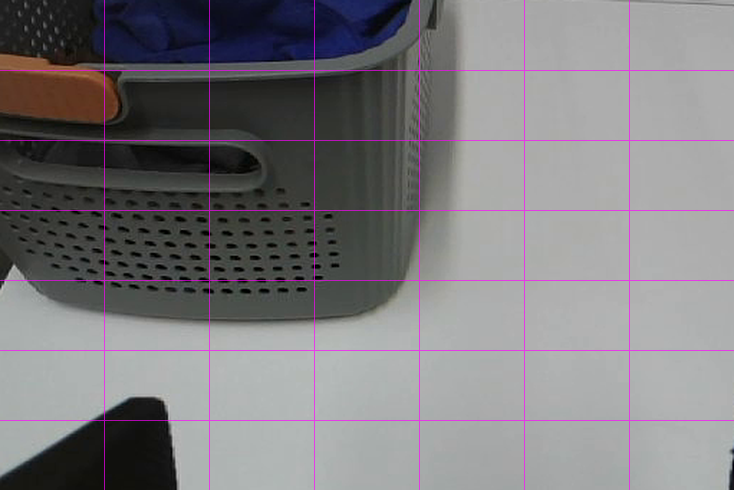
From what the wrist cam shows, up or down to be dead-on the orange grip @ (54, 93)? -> up
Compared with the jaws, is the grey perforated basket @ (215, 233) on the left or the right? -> left
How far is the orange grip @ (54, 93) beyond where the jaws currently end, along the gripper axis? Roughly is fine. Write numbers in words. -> one hundred eighty-seven millimetres
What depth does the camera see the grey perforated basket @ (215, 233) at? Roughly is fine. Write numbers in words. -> three hundred sixty millimetres
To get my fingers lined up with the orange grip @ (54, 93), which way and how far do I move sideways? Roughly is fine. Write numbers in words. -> left by one hundred fifty-four millimetres
